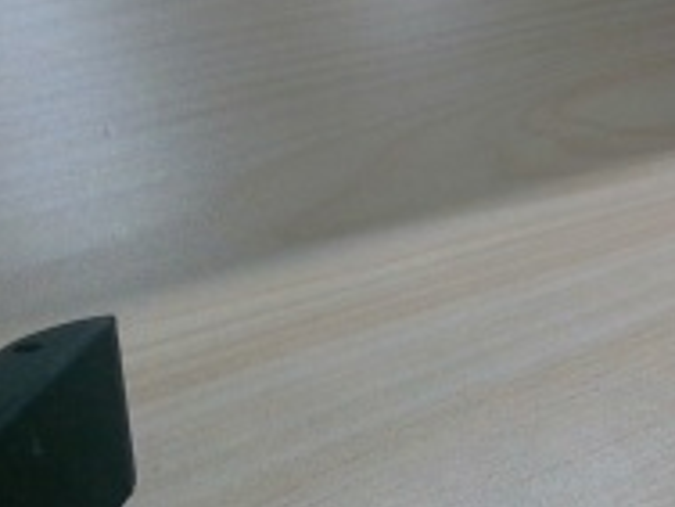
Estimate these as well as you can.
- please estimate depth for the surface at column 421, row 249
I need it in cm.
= 17.7
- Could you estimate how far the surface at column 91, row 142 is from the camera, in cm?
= 20.2
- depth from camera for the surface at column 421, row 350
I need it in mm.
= 156
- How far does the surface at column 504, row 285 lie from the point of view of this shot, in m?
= 0.169
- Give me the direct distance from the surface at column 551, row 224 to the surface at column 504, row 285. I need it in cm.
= 2.5
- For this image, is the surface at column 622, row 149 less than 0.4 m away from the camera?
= yes
